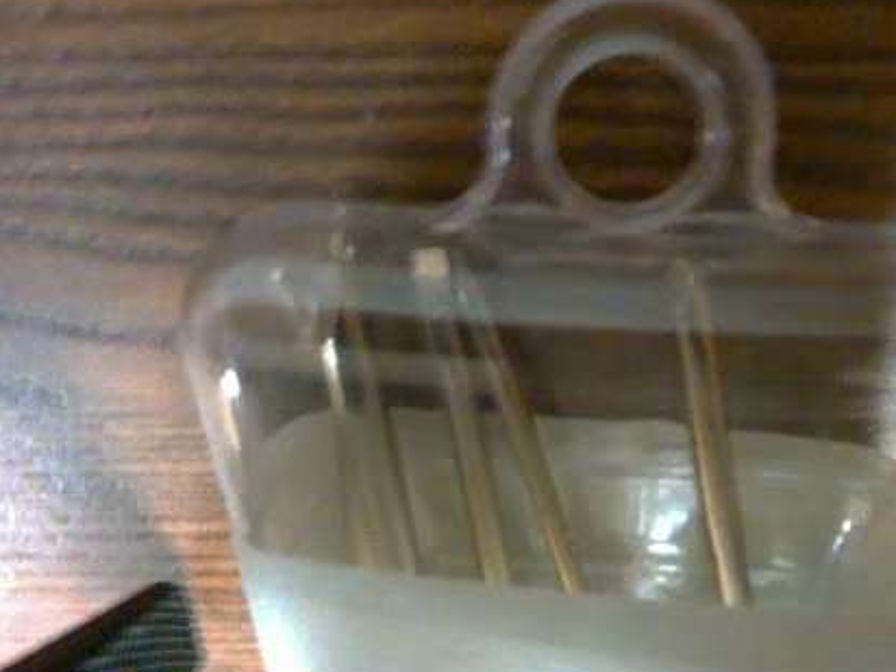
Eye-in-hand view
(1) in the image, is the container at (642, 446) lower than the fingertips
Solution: No
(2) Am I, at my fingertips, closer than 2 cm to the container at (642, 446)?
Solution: No
